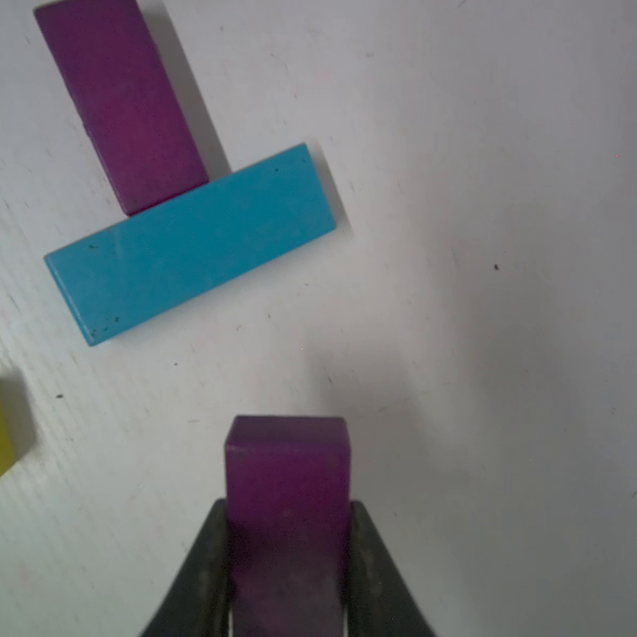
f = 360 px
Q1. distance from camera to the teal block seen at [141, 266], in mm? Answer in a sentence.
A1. The camera sees the teal block seen at [141, 266] at a depth of 115 mm.

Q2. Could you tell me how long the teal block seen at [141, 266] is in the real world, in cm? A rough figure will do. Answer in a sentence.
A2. Lengthwise, the teal block seen at [141, 266] comes in at around 9 cm.

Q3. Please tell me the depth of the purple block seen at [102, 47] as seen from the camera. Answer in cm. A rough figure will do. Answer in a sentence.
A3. Looking through the camera, the purple block seen at [102, 47] is about 11 cm away.

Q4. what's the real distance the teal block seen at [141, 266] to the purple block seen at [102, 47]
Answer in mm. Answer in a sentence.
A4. Going straight from the teal block seen at [141, 266] to the purple block seen at [102, 47] covers 63 mm.

